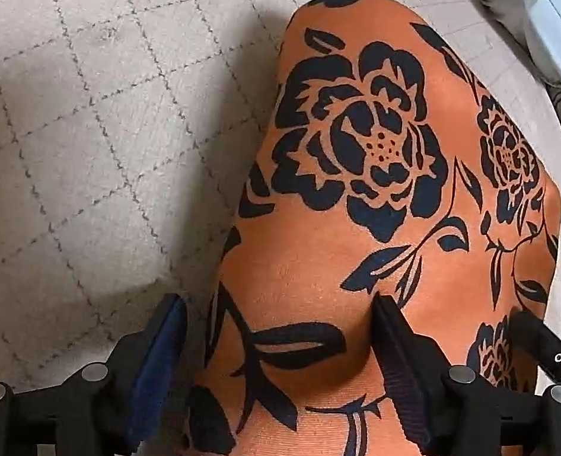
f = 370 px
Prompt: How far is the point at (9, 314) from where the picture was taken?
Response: 0.103 meters

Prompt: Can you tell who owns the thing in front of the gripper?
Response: No, the photo doesn't show who it belongs to.

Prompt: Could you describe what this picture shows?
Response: Dark gripper fingers reach toward an orange fabric item with a dark floral pattern, lying on a pale cover with a stitched diamond pattern.

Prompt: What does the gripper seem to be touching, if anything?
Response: Orange fabric with dark flowers

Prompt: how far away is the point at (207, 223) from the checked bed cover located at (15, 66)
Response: 0.110 meters

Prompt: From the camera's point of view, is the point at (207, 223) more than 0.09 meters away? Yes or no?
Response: yes

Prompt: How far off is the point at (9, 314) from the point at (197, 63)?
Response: 0.136 meters

